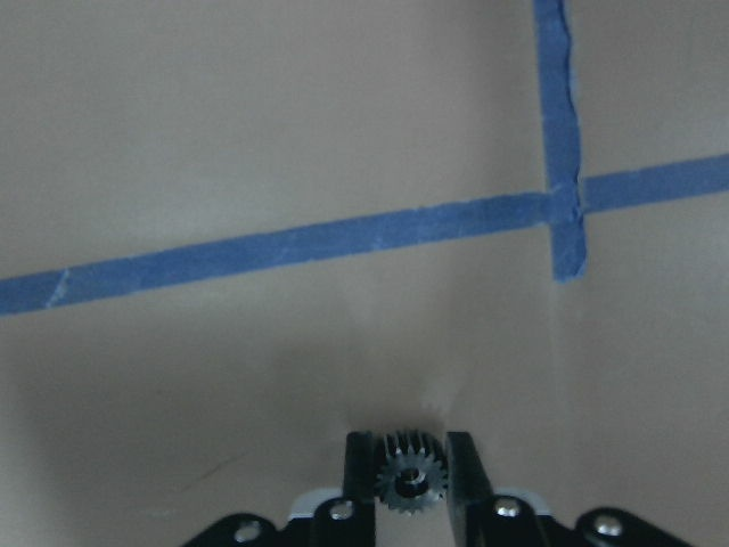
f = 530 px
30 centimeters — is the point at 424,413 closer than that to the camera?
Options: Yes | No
Yes
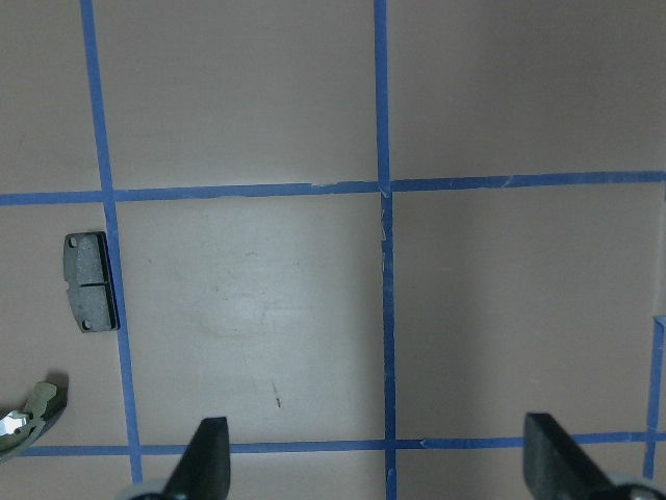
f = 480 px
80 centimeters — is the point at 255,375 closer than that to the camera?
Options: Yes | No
Yes
